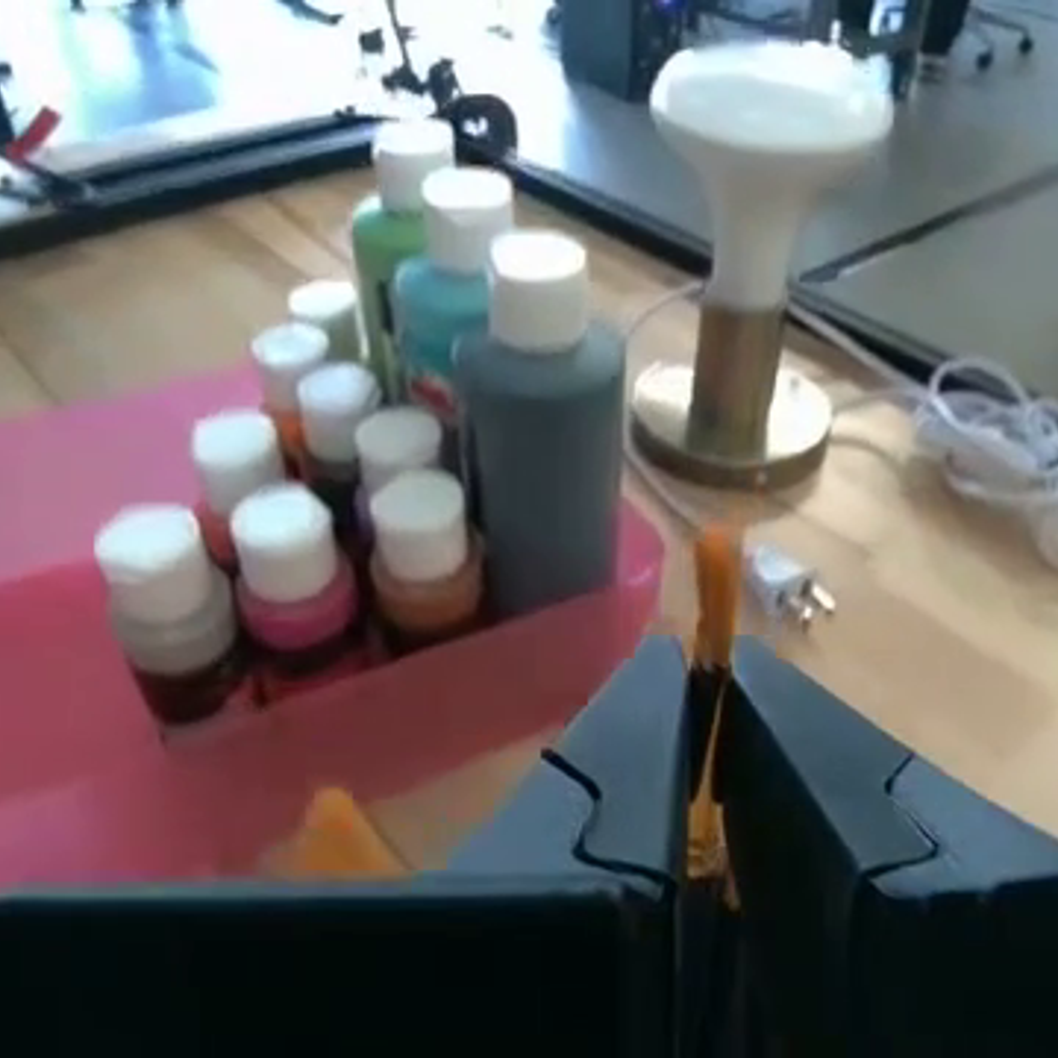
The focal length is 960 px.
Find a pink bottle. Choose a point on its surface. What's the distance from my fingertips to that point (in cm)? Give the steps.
Where the fingertips would meet: at (722, 686), depth ≈ 10.9 cm
Pink bottle: at (298, 598), depth ≈ 27.1 cm
Forward = object depth - fingertip depth = 27.1 - 10.9 = 16.2 cm
Right of the fingertips ≈ -10.4 cm
Down from the fingertips ≈ 0.3 cm
Distance = sqrt(forward^2 + right^2 + down^2) = sqrt(16.2^2 + (-10.4)^2 + 0.3^2) = 19.3 cm
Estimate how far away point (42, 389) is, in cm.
48.8
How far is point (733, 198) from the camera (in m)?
0.380
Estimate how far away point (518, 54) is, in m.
3.865
